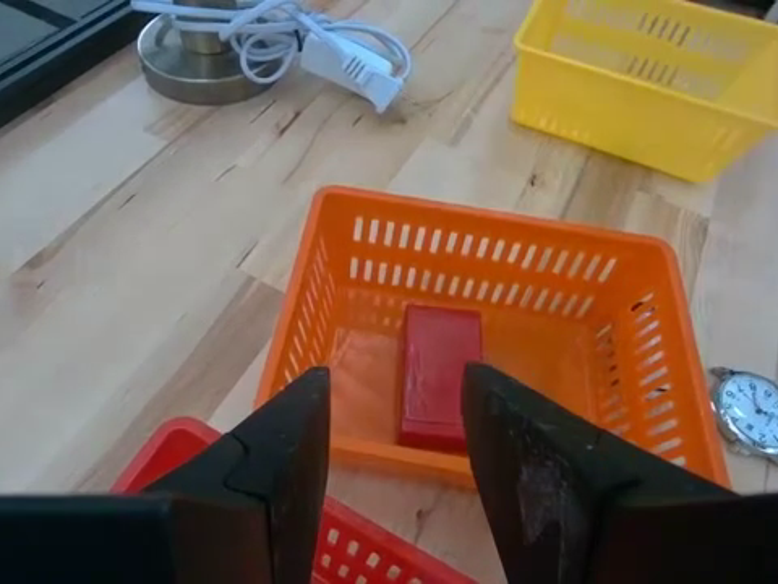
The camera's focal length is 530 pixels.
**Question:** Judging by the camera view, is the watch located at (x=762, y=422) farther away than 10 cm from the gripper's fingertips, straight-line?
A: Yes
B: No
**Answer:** A

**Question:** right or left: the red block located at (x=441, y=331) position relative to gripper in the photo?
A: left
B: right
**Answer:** B

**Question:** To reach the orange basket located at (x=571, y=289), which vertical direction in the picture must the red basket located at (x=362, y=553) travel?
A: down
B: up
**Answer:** B

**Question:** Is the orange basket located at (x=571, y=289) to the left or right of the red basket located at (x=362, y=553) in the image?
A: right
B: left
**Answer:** A

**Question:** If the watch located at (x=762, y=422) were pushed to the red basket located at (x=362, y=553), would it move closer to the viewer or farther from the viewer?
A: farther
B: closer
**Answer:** B

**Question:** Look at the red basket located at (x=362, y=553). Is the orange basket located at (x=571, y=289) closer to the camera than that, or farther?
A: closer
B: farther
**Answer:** B

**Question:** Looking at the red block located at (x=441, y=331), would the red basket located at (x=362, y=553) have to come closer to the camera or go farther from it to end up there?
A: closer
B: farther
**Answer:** B

